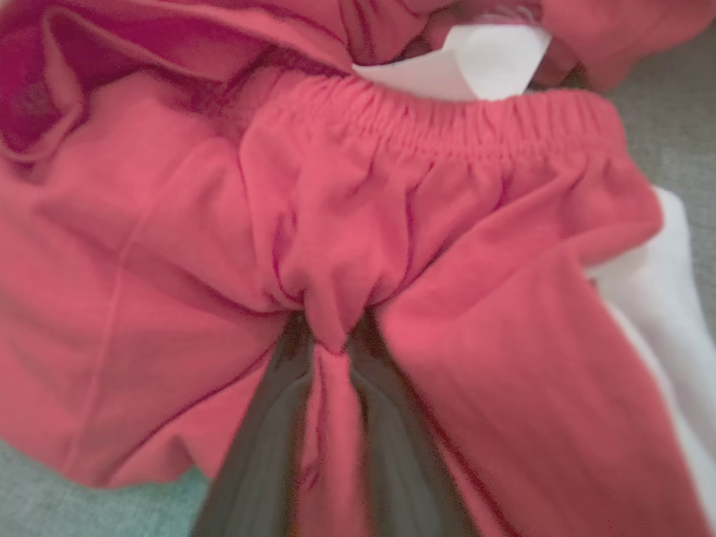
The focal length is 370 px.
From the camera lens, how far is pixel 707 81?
13.4cm

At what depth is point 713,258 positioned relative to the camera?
0.341ft

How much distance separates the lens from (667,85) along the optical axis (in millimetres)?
133

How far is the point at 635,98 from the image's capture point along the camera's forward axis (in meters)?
0.130

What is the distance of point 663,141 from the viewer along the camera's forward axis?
0.400 feet

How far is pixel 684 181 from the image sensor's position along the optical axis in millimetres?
115

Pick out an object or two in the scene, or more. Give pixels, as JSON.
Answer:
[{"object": "red garment", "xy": [151, 283]}]

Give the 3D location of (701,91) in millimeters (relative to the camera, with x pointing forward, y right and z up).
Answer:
(133, 121, 62)

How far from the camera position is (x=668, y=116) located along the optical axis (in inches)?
4.99

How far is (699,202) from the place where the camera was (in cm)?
11.2
